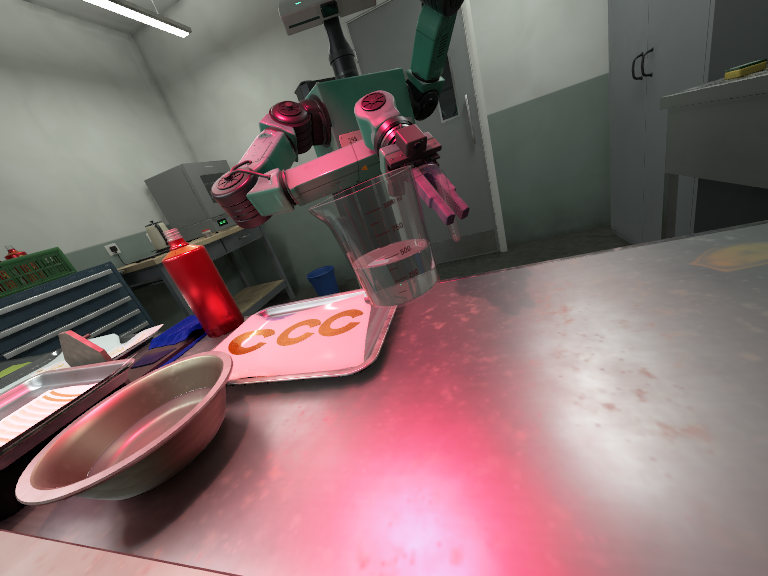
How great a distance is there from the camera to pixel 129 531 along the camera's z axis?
0.267 metres

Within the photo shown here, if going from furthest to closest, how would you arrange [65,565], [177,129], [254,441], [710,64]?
[177,129], [710,64], [254,441], [65,565]

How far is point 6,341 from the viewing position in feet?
4.471

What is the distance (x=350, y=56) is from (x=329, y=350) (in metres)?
0.730

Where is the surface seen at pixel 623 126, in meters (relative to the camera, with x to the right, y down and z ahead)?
(1.508, -1.017, 1.846)

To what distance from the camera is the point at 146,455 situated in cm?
25.7

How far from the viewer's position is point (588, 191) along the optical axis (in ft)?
7.761

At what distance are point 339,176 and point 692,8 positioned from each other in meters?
1.759

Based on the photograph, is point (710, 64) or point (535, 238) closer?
point (710, 64)

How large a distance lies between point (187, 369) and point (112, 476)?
0.181 metres

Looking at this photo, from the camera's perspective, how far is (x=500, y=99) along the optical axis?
223.4cm

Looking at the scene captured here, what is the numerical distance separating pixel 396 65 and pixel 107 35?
2.455 metres

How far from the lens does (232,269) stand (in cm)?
323.6

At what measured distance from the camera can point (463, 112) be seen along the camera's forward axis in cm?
223.7

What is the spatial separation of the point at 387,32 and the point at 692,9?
1706mm

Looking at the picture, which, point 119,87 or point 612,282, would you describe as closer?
point 612,282

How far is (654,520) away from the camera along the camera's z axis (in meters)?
0.168

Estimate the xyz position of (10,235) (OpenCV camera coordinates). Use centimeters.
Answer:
(-222.1, -31.2, 174.4)

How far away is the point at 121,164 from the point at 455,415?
323.8 cm

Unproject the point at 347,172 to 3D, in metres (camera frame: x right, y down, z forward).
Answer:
(-0.065, -0.206, 0.524)

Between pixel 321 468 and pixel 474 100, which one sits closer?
pixel 321 468

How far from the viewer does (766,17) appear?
107.9cm

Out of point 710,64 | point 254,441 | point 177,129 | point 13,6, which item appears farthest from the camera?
point 177,129
